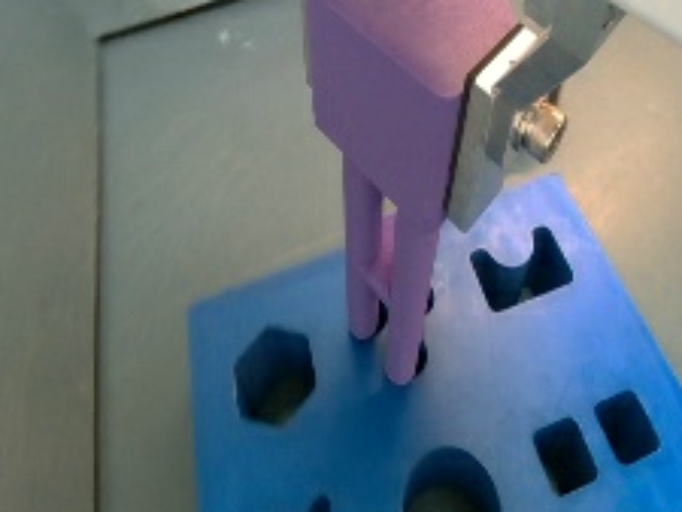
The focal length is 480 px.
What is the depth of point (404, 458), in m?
0.22
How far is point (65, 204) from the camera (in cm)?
33.5
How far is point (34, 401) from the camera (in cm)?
25.5
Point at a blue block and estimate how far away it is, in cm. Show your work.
Pixel: (592, 477)
Edges: (192, 390), (680, 390)
Apparent size = 680 - 192 = 488 px
Actual size ≈ 23.8 cm
Distance = focal length × actual size / apparent size = 480 × 23.8 / 488 = 23.4 cm
